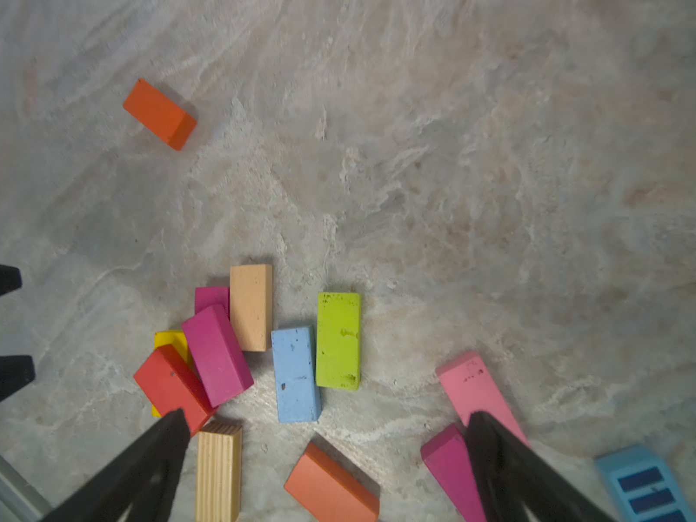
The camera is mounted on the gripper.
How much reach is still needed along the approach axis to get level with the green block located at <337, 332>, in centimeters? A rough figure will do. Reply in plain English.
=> The approach-axis offset between the TCP and the green block located at <337, 332> is 10 centimeters.
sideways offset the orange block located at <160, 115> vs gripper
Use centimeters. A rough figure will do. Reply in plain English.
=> Measured sideways from the fingers, the position of the orange block located at <160, 115> is 15 centimeters to the left.
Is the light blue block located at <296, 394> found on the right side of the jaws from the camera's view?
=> Nope.
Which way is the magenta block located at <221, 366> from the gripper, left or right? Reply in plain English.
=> The magenta block located at <221, 366> is positioned to the gripper's left.
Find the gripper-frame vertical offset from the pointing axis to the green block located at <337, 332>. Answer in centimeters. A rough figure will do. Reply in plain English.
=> The up/down offset of the green block located at <337, 332> from the tool axis, in the end effector's frame, is 5 centimeters down.
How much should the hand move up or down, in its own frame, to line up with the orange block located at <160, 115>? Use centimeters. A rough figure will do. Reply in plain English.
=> In the gripper's frame, the vertical correction needed to align with the orange block located at <160, 115> is 8 centimeters up.
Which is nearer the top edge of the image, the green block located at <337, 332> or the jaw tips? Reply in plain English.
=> The green block located at <337, 332> is closer to the top edge than the jaw tips.
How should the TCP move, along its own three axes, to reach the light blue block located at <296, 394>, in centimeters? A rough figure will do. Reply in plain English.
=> The fingertips will meet the light blue block located at <296, 394> after a gripper-frame move of 3 centimeters to the left, 8 centimeters down and 8 centimeters forward.
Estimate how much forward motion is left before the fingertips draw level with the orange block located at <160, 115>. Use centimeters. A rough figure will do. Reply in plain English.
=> The gripper's remaining advance to be level with the orange block located at <160, 115> is 21 centimeters.
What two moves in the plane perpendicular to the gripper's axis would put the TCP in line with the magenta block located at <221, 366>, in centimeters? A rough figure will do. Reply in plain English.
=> The sideways and vertical offset from the gripper's axis to the magenta block located at <221, 366> is 8 centimeters to the left and 7 centimeters down.
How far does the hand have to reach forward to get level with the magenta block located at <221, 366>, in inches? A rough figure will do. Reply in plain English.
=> The approach depth from the fingertips to the magenta block located at <221, 366> is about 4 inches.
